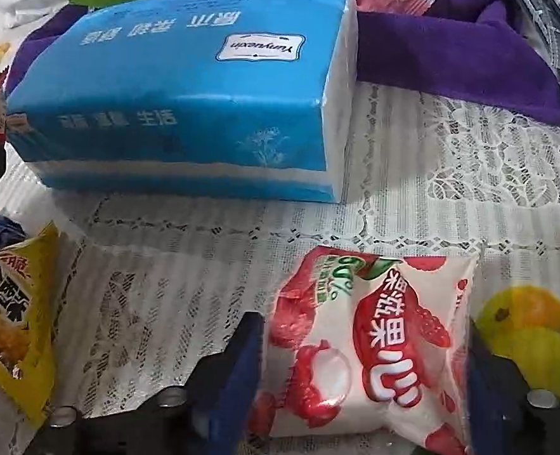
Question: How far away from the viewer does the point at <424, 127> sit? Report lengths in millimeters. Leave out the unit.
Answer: 164

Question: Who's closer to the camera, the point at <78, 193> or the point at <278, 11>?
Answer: point at <278, 11>

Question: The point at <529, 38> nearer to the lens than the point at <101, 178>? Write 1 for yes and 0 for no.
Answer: 0

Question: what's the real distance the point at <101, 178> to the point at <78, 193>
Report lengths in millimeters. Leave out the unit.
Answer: 26

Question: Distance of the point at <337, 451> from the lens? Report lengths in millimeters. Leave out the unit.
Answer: 99

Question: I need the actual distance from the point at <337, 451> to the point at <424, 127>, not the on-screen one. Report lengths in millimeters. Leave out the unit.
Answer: 138

